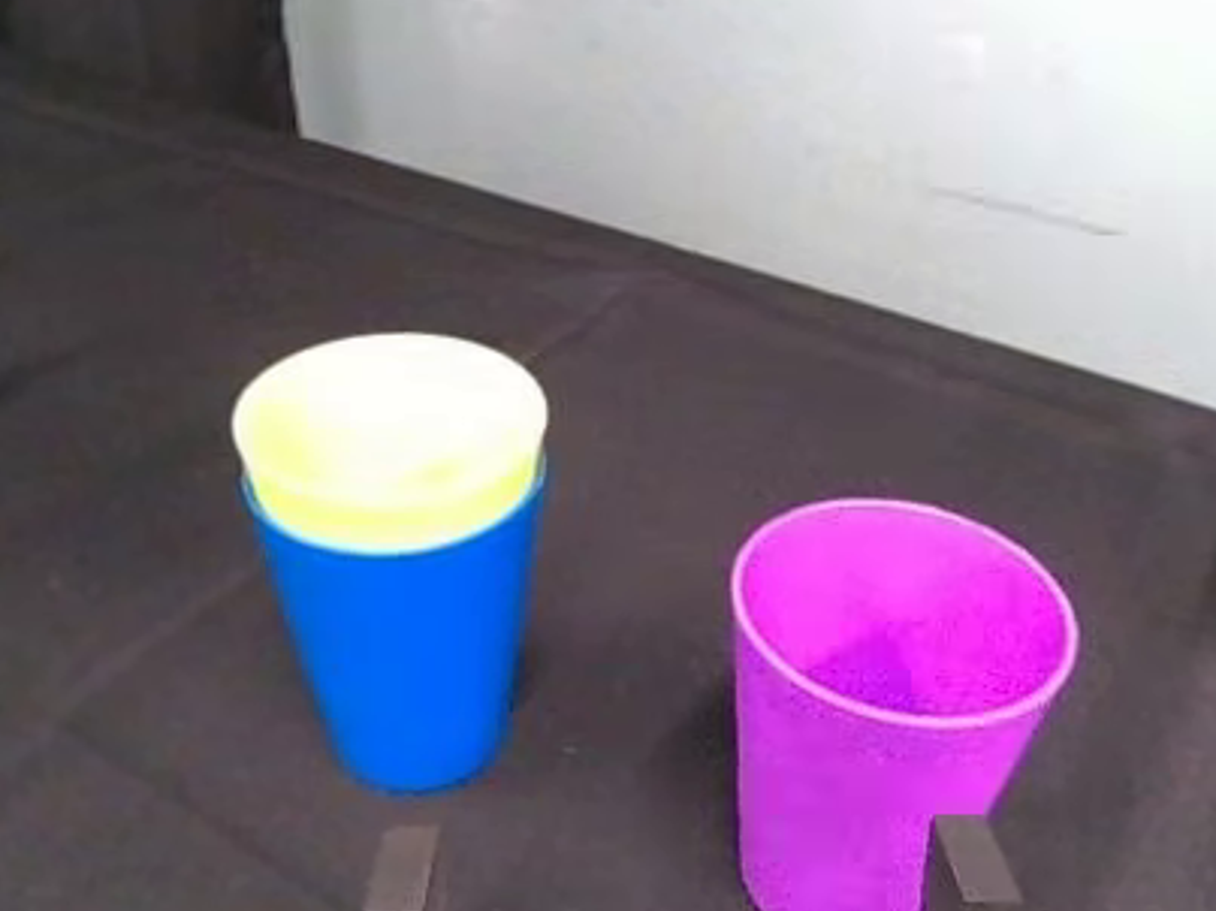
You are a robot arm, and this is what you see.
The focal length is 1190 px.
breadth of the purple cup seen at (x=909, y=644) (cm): 6
